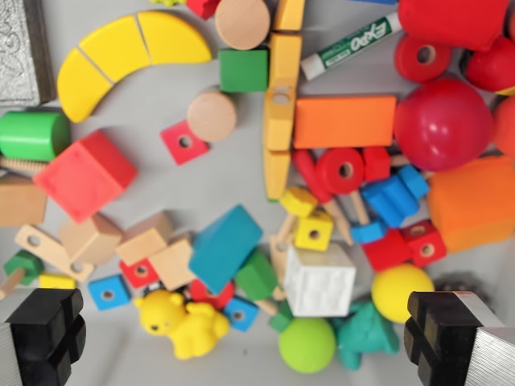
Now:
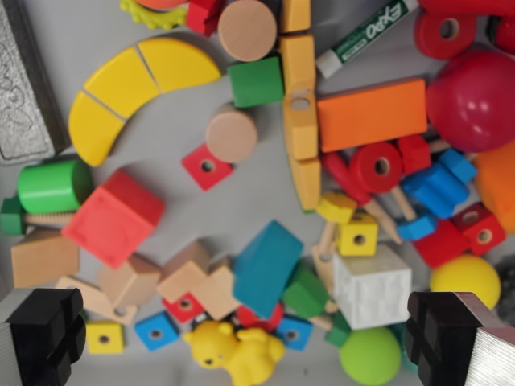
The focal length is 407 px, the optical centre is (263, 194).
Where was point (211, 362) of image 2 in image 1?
[156, 328]
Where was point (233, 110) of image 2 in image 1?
[218, 93]
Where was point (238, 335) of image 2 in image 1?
[187, 307]
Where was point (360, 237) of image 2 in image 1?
[316, 232]
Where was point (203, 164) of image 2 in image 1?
[181, 139]
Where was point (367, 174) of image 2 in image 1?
[331, 175]
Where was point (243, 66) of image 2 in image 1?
[233, 53]
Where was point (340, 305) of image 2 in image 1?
[287, 293]
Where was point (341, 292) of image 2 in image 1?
[290, 281]
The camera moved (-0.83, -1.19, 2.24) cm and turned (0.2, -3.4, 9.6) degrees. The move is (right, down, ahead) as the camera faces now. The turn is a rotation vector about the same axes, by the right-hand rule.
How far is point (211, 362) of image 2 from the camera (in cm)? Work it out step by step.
Match in image 1: (156, 328)
Lens distortion: small
With the camera's turn undone = (156, 328) rotated by (-0.2, 3.4, -9.6) degrees = (205, 342)
Disparity in y = 342 - 362 = -20 px
Pixels from centre = 342 - 194 = 148 px
Depth = (focal length * move down - pixels from centre * move ahead) / disparity = (407 * (-1.19) - 148 * 2.24) / (-20) = (-484.33 - 331.52) / (-20) = -815.85 / (-20) = 40.8 cm
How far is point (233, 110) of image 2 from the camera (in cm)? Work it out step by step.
Match in image 1: (218, 93)
Lens distortion: small
With the camera's turn undone = (218, 93) rotated by (-0.2, 3.4, -9.6) degrees = (226, 102)
Disparity in y = 102 - 110 = -8 px, too small to triangulate
Estimated depth ≈ 32.8 cm
